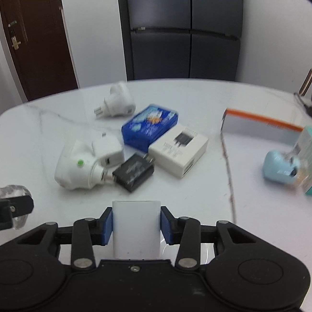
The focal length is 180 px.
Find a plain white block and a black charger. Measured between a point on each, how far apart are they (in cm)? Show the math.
Plain white block: at (136, 230), depth ≈ 12.2 cm
Black charger: at (134, 172), depth ≈ 22.8 cm
Gap across the image ≈ 4.0 cm
Depth gap = 22.8 - 12.2 = 10.6 cm
Total distance = √(gap across the image² + depth gap²) = √(4.0² + 10.6²) = 11.3 cm
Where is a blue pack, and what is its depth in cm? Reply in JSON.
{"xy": [149, 125], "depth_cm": 27.0}
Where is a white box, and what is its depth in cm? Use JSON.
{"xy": [178, 149], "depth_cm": 24.0}
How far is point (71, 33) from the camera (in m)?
0.842
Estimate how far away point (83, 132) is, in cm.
32.5
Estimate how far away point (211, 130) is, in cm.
30.4
